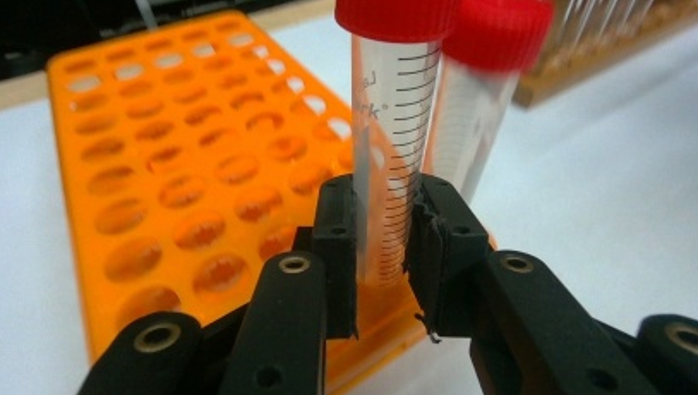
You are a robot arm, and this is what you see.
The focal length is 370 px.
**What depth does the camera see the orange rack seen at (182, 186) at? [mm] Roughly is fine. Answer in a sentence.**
The orange rack seen at (182, 186) appears at a camera distance of 147 mm.

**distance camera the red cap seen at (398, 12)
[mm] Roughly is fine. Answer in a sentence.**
As far as I can tell, the red cap seen at (398, 12) is 50 mm from the camera.

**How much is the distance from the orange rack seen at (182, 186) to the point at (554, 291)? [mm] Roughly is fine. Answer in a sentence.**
The distance from the orange rack seen at (182, 186) to the point at (554, 291) is 133 mm.

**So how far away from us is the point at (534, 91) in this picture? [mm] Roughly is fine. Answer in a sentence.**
The camera sees the point at (534, 91) at a depth of 242 mm.

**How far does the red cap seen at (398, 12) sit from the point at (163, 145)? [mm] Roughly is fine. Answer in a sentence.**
The 3D distance between the point at (163, 145) and the red cap seen at (398, 12) comes to 143 mm.

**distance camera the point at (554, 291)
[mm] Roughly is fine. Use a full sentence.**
The distance from the camera to the point at (554, 291) comes out to 64 mm.

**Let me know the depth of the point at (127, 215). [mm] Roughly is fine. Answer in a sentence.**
As far as I can tell, the point at (127, 215) is 136 mm from the camera.

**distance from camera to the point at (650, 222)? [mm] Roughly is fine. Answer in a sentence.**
In this image, the depth of the point at (650, 222) is roughly 187 mm.

